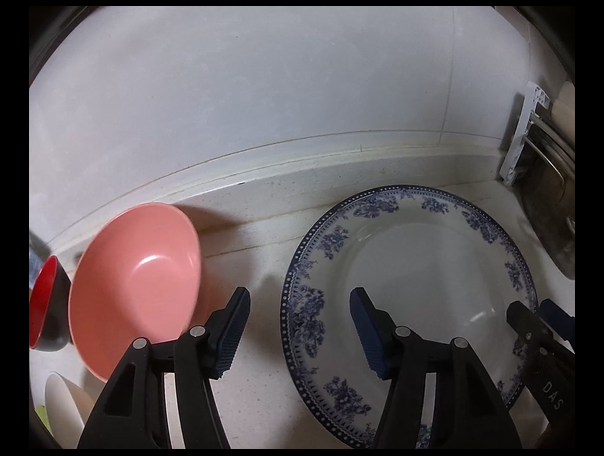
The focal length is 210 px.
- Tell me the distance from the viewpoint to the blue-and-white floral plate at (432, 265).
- That's 5.2 inches.
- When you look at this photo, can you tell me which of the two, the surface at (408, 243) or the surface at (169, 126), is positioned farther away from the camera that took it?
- The surface at (408, 243) is further away.
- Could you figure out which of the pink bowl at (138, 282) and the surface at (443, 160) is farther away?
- The surface at (443, 160) is farther.
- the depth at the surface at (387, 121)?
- That's 5.5 inches.
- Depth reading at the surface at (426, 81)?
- Its depth is about 4.3 inches.
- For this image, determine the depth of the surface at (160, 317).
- The depth is 4.8 inches.
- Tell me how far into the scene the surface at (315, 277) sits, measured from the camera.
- Its depth is about 5.0 inches.
